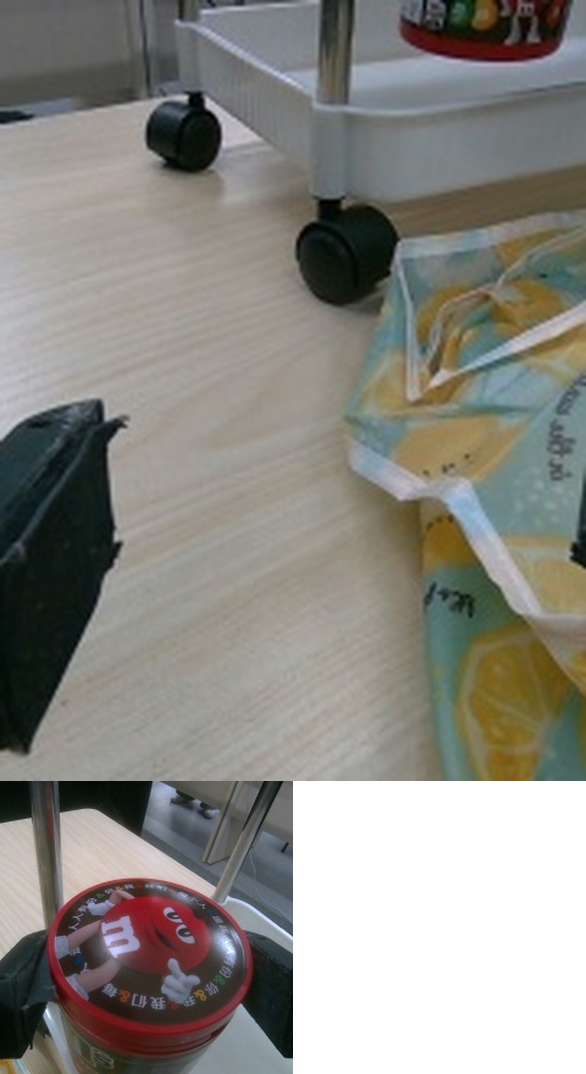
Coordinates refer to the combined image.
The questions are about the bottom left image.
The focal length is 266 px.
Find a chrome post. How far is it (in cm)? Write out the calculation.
Pixel: (45, 848)
Edge pixels: (37, 855), (60, 852)
Apparent size = √((60 − 37)² + (855 − 852)²) = 23 px
Actual size ≈ 1.0 cm
Depth = focal length × actual size / apparent size = 266 × 1.0 / 23 = 11.6 cm
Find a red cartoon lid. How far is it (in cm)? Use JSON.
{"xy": [147, 941], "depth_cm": 8.0}
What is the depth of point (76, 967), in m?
0.074
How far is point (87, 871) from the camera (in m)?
0.382
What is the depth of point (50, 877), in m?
0.130
